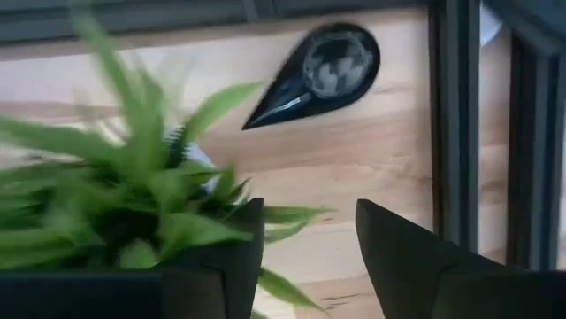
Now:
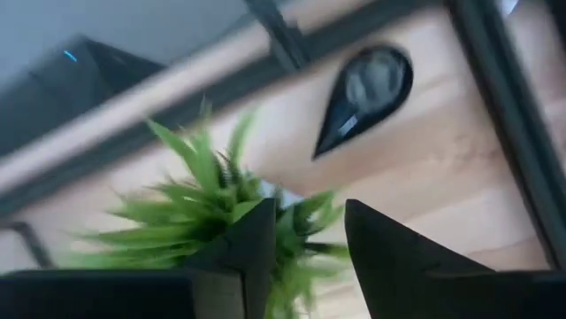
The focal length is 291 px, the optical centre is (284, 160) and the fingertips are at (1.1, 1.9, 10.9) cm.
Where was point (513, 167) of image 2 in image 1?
[436, 199]
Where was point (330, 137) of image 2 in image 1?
[270, 112]
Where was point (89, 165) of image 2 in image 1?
out of view
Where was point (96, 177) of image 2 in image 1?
out of view
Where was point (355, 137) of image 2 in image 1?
[297, 120]
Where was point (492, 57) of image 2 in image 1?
[455, 80]
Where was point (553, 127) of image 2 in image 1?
[481, 169]
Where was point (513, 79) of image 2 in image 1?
[467, 111]
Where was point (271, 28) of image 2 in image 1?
out of view
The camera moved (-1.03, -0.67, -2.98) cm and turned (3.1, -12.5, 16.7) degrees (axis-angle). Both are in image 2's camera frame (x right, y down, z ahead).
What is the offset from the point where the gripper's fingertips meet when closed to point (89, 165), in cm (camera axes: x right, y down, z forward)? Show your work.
In image 1: out of view, so can't triangulate
Estimated depth ≈ 24.8 cm
Right of the camera ≈ -16.8 cm
Down from the camera ≈ 0.4 cm
From the fingertips = (right, down, depth) - fingertips = (-16.8, 0.4, 24.8) - (1.1, 1.9, 10.9) = (-17.9, -1.5, 13.9) cm
If I closed now, would that point be between the fingertips? no
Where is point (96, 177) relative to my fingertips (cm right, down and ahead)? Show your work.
In image 1: out of view, so can't triangulate
Estimated depth ≈ 25.5 cm
Right of the camera ≈ -16.7 cm
Down from the camera ≈ 1.5 cm
From the fingertips = (right, down, depth) - fingertips = (-16.7, 1.5, 25.5) - (1.1, 1.9, 10.9) = (-17.8, -0.4, 14.6) cm
If I closed now, would that point be between the fingertips? no
